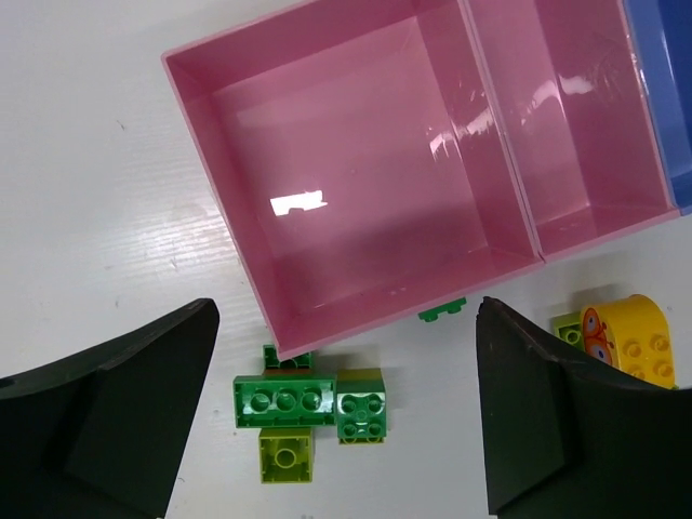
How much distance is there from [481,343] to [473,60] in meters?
0.152

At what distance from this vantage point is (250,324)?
0.300m

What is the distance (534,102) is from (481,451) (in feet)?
0.822

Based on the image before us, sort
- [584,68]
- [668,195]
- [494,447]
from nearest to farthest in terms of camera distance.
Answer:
[494,447]
[668,195]
[584,68]

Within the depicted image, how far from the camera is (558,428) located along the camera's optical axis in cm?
7.5

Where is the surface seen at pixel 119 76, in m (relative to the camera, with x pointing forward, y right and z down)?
(0.277, -0.149, -0.123)

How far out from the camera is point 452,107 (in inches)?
10.54

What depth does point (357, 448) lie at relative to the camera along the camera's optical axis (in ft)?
1.030

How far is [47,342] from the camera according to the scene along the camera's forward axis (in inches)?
11.83

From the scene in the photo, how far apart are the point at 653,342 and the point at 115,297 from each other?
1.134 ft

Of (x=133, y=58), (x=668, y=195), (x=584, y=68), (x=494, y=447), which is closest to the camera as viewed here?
(x=494, y=447)

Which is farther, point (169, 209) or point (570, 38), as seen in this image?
point (169, 209)

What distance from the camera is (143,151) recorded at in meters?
0.284

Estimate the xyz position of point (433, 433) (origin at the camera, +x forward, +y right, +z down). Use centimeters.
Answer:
(31.3, 6.4, 12.5)

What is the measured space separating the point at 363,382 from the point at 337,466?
8.1 cm

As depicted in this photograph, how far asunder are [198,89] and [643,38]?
0.285 meters

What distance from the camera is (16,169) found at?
0.284 metres

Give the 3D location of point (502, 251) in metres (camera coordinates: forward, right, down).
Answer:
(0.265, 0.097, -0.008)

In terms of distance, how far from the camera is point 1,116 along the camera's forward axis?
27.9 centimetres

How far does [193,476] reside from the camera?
0.315 m

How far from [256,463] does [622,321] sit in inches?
10.44

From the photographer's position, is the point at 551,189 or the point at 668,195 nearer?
the point at 668,195

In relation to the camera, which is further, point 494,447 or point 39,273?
point 39,273
